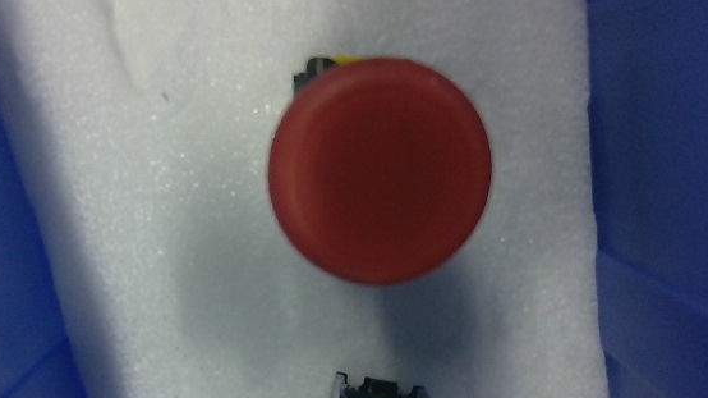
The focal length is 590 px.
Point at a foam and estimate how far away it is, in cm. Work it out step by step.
Pixel: (145, 58)
Opposite edges: (46, 243), (594, 243)
Size in the image = 594 − 46 = 548 px
Actual size ≈ 16.4 cm
Distance = focal length × actual size ÷ size in the image = 590 × 16.4 ÷ 548 = 17.7 cm
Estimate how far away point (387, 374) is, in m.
0.184
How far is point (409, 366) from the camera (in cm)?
18.4
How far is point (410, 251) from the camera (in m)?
0.100
